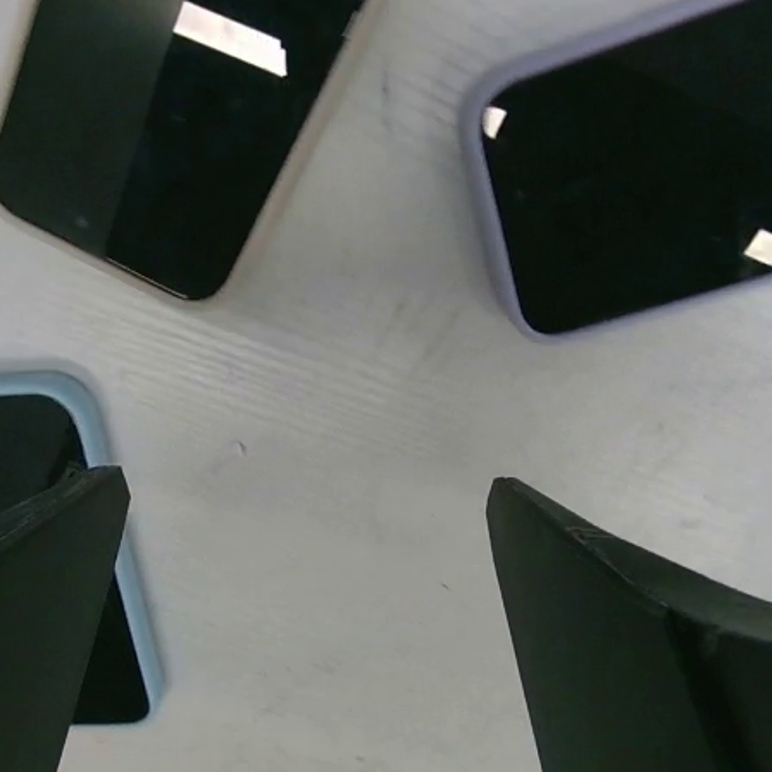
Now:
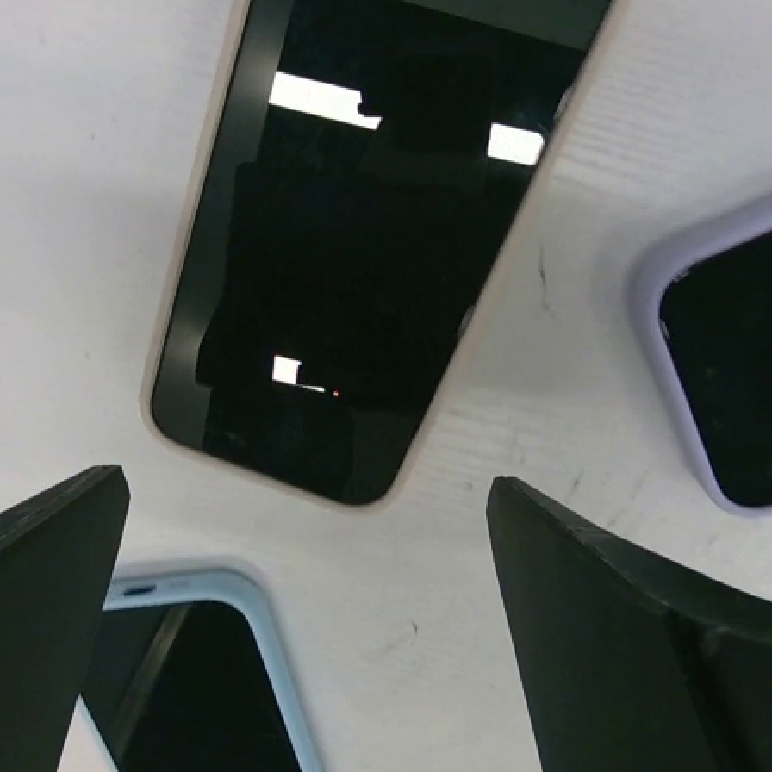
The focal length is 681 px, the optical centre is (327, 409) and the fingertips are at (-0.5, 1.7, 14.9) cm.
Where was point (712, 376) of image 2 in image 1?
[522, 199]
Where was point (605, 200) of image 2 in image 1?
[446, 20]
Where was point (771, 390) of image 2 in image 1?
[571, 219]
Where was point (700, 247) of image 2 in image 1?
[520, 68]
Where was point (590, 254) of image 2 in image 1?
[428, 75]
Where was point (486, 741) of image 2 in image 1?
[303, 569]
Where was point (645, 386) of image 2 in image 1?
[467, 214]
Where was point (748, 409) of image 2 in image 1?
[551, 236]
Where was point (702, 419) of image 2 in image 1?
[511, 244]
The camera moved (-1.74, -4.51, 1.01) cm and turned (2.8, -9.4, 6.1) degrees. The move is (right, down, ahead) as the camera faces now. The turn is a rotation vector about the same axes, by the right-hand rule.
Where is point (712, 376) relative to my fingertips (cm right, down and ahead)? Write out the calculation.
In image 1: (522, 199)
Lens distortion: small
Corrected for the turn = (522, 199) rotated by (-2.8, 9.4, -6.1) degrees = (622, 197)
Shift in y = 197 - 376 = -179 px
Pixels from centre = 197 - 409 = -212 px
Depth = (focal length * move down - pixels from centre * move ahead) / shift = (681 * (-4.51) - (-212) * 1.01) / (-179) = (-3071.31 - (-214.12)) / (-179) = -2857.19 / (-179) = 16.0 cm
Right of the camera ~ 9.2 cm
Down from the camera ~ -0.8 cm
Offset = (right, down, depth) - fingertips = (9.2, -0.8, 16.0) - (-0.5, 1.7, 14.9) = (9.7, -2.5, 1.1) cm
Would the fingertips close on that exact spot? no
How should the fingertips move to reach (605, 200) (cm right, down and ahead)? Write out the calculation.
In image 1: (446, 20)
Lens distortion: small
Corrected for the turn = (446, 20) rotated by (-2.8, 9.4, -6.1) degrees = (519, 33)
Shift in y = 33 - 200 = -167 px
Pixels from centre = 33 - 409 = -376 px
Depth = (focal length * move down - pixels from centre * move ahead) / shift = (681 * (-4.51) - (-376) * 1.01) / (-167) = (-3071.31 - (-379.76)) / (-167) = -2691.55 / (-167) = 16.1 cm
Right of the camera = (x - centre x) * depth / focal length = (605 - 327) * 16.1 / 681 = 6.6 cm
Down from the camera = (y - centre y) * depth / focal length = (200 - 409) * 16.1 / 681 = -4.9 cm
Offset = (right, down, depth) - fingertips = (6.6, -4.9, 16.1) - (-0.5, 1.7, 14.9) = (7.1, -6.6, 1.2) cm
Would the fingertips close on that exact spot? no
